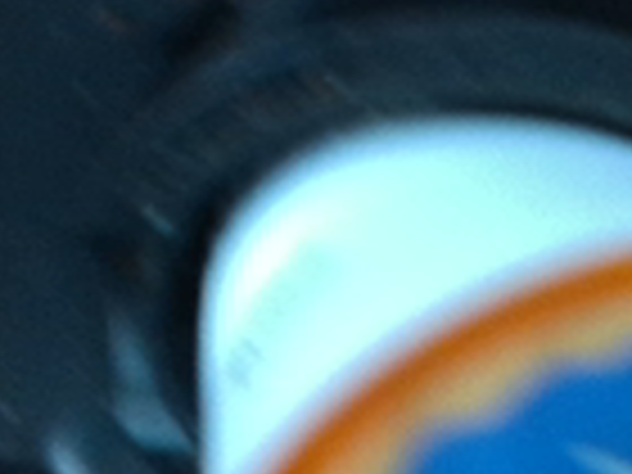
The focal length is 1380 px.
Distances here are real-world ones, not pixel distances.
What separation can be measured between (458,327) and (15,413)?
0.07 m

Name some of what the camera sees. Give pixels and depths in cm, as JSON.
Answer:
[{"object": "white pod", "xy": [593, 453], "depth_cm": 6.7}, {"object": "machine", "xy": [11, 92], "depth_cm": 9.8}]

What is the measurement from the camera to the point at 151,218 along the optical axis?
9.3cm

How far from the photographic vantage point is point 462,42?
3.06 inches

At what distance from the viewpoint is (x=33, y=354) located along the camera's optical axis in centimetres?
11.7

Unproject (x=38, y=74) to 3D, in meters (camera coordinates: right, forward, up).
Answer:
(-0.019, 0.096, 0.011)

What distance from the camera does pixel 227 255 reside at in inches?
3.51

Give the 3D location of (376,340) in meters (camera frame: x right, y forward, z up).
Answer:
(0.003, 0.066, -0.005)

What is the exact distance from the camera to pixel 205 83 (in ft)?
0.28

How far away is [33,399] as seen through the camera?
0.397 ft

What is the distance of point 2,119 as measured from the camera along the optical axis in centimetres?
10.0

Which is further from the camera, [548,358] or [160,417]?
[160,417]

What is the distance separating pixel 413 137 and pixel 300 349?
16 mm

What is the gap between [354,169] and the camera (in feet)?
0.27

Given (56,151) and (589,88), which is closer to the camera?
(589,88)

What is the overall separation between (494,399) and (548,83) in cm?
2.2

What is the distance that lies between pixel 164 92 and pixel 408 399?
34mm

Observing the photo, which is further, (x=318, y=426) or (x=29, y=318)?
(x=29, y=318)
